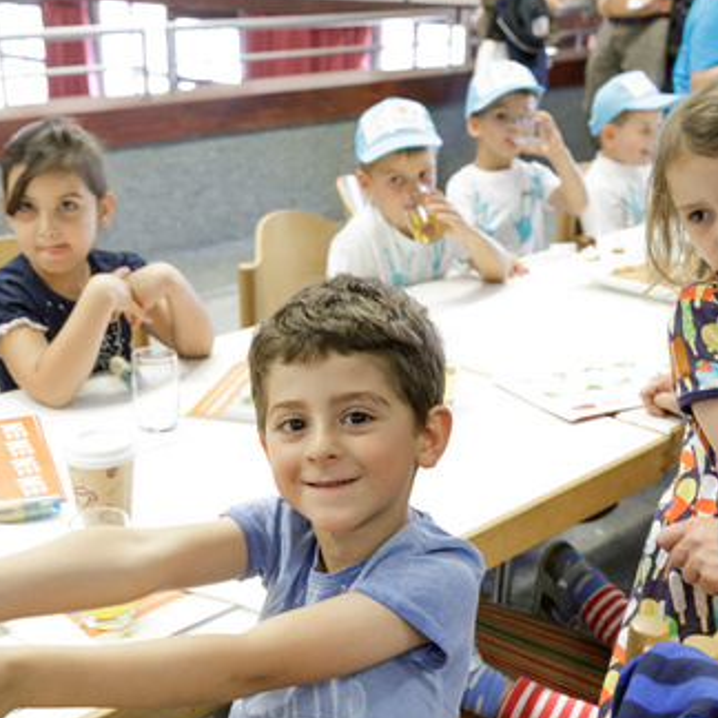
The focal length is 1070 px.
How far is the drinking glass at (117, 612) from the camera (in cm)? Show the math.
Opposite edges: (108, 506), (104, 632)
Actual size ~ 14.4 cm
Size in the image = sqrt((108 - 104)**2 + (632 - 506)**2) = 126 px
Depth = focal length * actual size / size in the image = 1070 * 14.4 / 126 = 122.3 cm
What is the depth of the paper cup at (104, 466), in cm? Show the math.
Opposite edges: (100, 429), (100, 507)
Actual size ~ 10.3 cm
Size in the image = 507 - 429 = 78 px
Depth = focal length * actual size / size in the image = 1070 * 10.3 / 78 = 141.3 cm
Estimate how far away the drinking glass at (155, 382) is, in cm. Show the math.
Opposite edges: (155, 343), (155, 432)
Actual size ~ 14.7 cm
Size in the image = 432 - 343 = 89 px
Depth = focal length * actual size / size in the image = 1070 * 14.7 / 89 = 176.7 cm
